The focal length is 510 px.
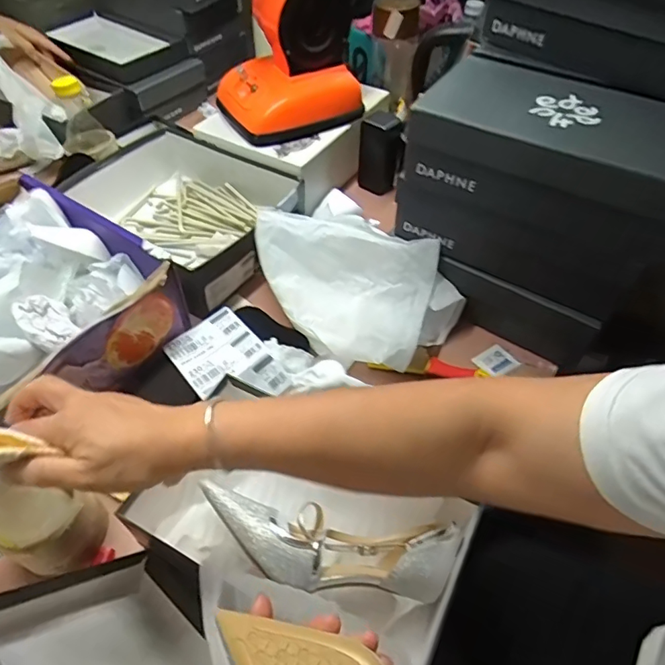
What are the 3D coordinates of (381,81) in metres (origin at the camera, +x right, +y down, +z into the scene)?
(0.099, -0.501, 1.015)

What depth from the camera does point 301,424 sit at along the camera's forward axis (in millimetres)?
344

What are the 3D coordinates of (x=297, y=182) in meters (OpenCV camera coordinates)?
(-0.052, -0.227, 0.768)

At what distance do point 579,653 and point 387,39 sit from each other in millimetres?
926

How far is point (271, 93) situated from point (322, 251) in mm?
294

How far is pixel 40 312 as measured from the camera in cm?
57.9

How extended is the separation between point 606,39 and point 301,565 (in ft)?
2.110

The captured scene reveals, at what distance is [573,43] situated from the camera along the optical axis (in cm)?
59.3

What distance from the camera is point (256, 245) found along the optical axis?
27.81 inches

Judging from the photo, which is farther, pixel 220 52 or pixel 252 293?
pixel 220 52

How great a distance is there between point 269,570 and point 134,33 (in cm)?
112.1

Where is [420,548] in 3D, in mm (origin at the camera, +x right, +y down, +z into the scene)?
(82, 200, 470)

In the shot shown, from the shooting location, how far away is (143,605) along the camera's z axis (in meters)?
0.486

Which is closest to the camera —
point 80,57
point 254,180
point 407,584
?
point 407,584

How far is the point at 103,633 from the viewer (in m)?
0.433

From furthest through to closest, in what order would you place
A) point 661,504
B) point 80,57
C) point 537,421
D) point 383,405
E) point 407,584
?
1. point 80,57
2. point 407,584
3. point 383,405
4. point 537,421
5. point 661,504

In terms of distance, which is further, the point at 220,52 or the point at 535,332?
the point at 220,52

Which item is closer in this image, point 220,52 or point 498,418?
point 498,418

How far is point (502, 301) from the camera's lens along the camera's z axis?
654mm

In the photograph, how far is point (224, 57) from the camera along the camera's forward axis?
3.971ft

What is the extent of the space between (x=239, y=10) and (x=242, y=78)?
398 mm

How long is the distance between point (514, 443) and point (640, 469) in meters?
0.076

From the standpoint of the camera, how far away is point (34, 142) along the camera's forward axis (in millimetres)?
886
